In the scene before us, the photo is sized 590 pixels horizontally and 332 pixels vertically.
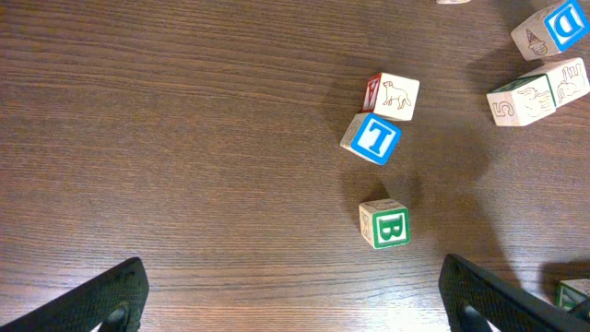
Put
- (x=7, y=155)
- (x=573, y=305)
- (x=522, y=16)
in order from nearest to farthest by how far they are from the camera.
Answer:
(x=7, y=155) → (x=522, y=16) → (x=573, y=305)

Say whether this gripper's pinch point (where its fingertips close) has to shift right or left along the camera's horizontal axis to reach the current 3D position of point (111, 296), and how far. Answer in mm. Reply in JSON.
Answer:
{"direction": "left", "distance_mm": 47}

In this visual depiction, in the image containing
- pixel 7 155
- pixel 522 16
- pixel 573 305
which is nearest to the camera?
pixel 7 155

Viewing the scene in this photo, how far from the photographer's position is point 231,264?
0.255 m

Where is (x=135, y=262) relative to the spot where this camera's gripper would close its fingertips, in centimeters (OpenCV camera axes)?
(-4.7, -0.5, -0.7)

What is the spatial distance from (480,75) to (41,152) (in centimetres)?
36.4

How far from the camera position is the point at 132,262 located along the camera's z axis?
0.087m

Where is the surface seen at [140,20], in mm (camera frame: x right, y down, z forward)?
(-117, -110, 223)

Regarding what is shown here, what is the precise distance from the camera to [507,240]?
0.282 m

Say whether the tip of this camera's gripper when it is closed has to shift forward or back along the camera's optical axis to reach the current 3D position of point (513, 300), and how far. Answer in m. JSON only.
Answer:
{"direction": "back", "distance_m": 0.028}

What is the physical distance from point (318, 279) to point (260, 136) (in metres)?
0.136

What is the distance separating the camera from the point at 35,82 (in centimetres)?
22.1

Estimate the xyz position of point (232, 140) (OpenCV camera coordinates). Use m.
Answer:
(-0.051, -0.021, 0.242)

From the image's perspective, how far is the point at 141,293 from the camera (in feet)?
0.301

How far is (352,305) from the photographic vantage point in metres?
0.273

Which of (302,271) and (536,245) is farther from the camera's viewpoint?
(536,245)

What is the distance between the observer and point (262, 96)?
0.240 metres

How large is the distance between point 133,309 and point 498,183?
0.300 metres

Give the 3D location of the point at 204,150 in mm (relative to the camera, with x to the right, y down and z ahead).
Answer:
(-74, -13, 241)

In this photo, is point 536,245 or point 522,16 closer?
point 522,16

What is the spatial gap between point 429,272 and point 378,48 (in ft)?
0.676

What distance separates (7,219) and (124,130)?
11.5cm

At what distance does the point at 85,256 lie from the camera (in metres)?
0.241

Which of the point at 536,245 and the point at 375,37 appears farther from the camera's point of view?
the point at 536,245

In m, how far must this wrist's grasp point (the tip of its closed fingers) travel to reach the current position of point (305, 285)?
0.184

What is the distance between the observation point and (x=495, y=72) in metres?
0.259
